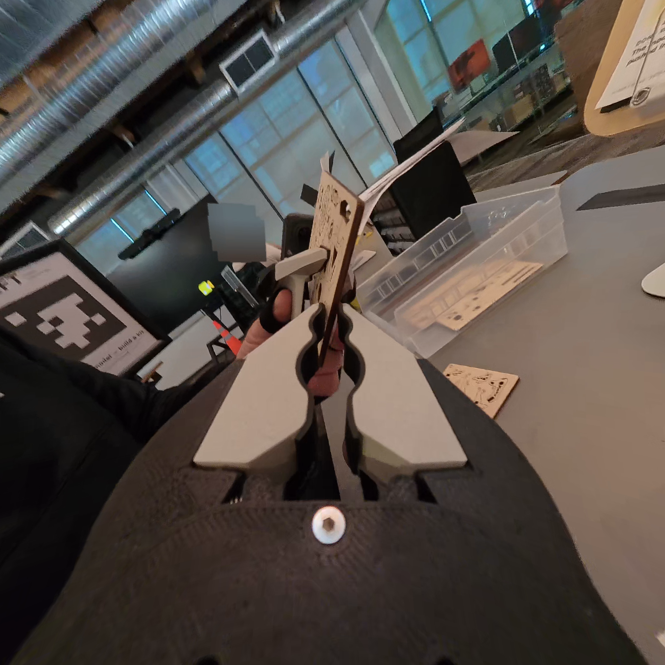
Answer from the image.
Q1. Point (46, 290): less than 0.3 m from camera?
A1. No.

Q2. Point (212, 662): less than 0.02 m from camera?
A2. No.

Q3. Point (334, 5): less than 2 m from camera?
A3. No.

